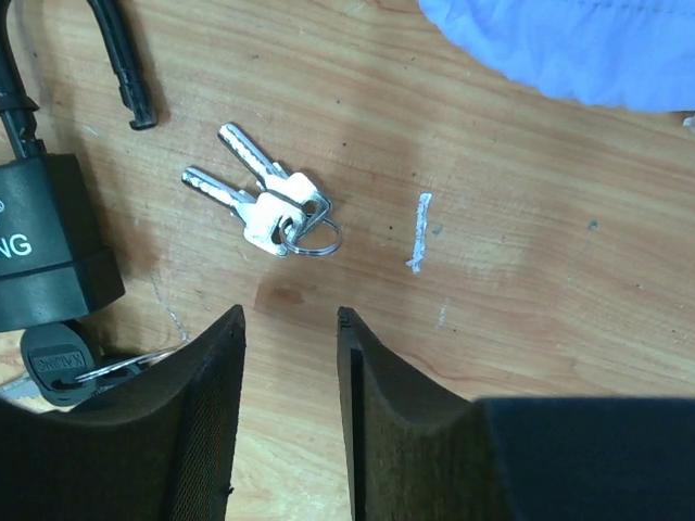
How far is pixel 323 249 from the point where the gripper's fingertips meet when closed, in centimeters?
2.4

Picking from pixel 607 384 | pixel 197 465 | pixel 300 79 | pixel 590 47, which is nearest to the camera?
pixel 197 465

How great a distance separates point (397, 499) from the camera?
2.46 inches

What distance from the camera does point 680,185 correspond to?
14.1 centimetres

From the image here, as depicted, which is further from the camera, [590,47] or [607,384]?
[607,384]

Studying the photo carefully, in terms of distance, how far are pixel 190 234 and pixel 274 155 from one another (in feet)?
0.127

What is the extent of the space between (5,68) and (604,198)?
175 millimetres

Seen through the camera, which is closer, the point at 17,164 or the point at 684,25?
the point at 684,25

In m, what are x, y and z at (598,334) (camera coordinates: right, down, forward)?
(0.081, 0.024, 0.158)

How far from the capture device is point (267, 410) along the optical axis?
0.569ft

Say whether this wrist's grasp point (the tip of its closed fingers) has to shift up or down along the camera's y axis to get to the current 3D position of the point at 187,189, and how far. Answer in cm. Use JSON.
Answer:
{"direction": "up", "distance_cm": 4.1}

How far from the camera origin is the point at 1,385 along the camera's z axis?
0.573ft

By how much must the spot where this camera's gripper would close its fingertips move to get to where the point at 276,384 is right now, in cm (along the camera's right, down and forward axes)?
(-0.9, 2.7, 2.1)

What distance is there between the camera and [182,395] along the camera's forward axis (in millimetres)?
78

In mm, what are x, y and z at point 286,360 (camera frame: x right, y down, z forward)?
(-22, 36, 166)

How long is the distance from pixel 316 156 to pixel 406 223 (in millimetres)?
35

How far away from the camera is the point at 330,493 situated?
186 mm

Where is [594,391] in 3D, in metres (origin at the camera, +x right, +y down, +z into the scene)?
(0.084, 0.045, 0.165)

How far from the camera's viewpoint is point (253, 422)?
0.576ft

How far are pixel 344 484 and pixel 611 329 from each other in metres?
0.112

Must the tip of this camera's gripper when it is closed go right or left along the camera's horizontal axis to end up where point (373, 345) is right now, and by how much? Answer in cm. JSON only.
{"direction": "right", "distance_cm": 2.3}

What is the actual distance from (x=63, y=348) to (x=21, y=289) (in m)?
0.028

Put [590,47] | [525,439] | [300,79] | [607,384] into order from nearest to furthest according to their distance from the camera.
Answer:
[525,439]
[590,47]
[300,79]
[607,384]

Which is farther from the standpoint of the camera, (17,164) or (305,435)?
(305,435)

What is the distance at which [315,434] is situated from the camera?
176mm

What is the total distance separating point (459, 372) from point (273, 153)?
0.318ft

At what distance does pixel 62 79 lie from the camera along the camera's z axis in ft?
0.443
